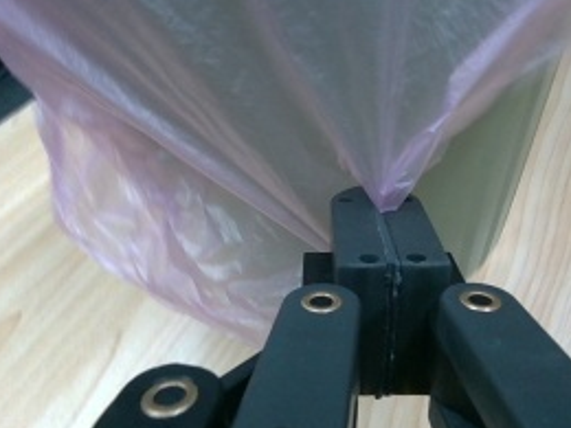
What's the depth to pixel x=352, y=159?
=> 11.6 centimetres.
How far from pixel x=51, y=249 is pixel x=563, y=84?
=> 33.4 centimetres.
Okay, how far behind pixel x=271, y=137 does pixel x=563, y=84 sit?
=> 17.2 centimetres.
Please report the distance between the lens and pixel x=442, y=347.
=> 7.4 centimetres.
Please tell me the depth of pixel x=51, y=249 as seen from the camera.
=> 29.1 centimetres.
